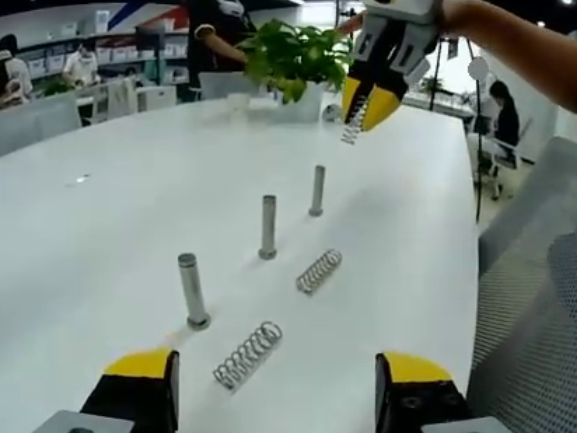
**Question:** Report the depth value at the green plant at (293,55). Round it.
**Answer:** 74cm

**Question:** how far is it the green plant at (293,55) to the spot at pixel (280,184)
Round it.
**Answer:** 51cm

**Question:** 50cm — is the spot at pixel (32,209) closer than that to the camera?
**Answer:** yes

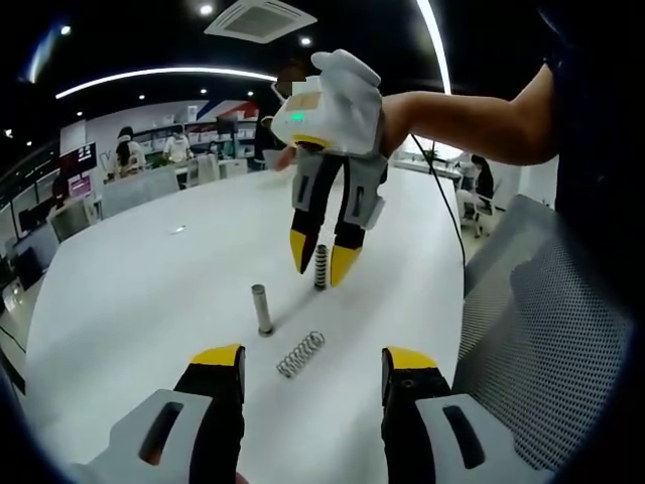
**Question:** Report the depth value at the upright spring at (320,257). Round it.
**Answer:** 25cm

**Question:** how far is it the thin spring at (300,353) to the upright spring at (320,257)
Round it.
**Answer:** 11cm

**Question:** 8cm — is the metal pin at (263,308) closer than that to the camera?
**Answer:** no

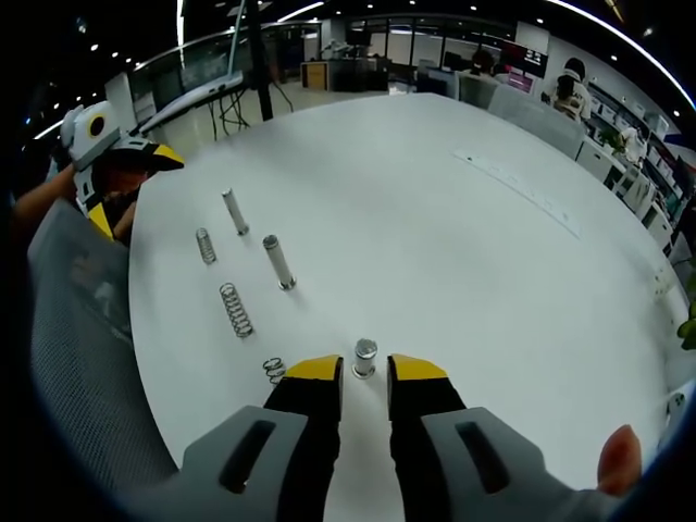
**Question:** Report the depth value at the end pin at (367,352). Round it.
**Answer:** 11cm

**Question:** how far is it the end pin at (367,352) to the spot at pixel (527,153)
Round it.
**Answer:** 69cm

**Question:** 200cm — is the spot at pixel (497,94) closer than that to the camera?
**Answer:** yes

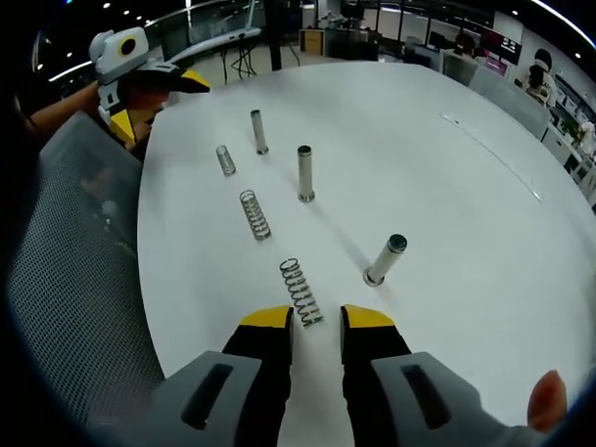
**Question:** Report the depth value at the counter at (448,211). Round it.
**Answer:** 18cm

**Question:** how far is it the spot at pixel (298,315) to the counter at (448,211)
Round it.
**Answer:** 18cm

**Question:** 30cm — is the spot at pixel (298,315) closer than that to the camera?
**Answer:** yes

